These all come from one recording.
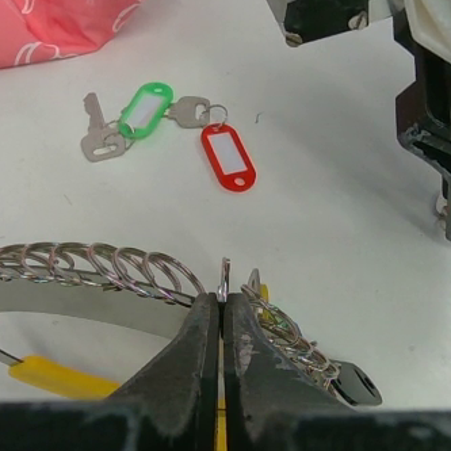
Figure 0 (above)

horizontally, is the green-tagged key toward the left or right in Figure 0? left
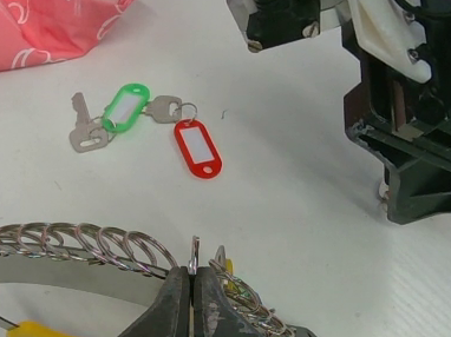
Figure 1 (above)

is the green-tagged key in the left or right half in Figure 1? left
